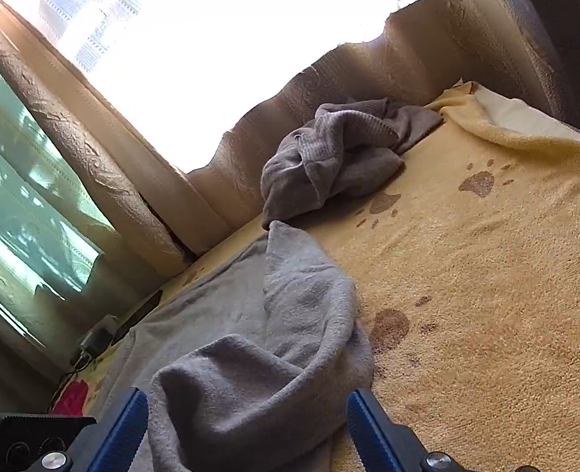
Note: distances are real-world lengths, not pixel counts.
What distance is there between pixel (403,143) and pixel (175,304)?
16.9 inches
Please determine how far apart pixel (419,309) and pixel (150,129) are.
21.3 inches
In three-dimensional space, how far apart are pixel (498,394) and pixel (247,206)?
22.0 inches
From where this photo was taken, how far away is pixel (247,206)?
25.4 inches
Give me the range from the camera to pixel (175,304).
20.9 inches
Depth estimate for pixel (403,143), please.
17.5 inches
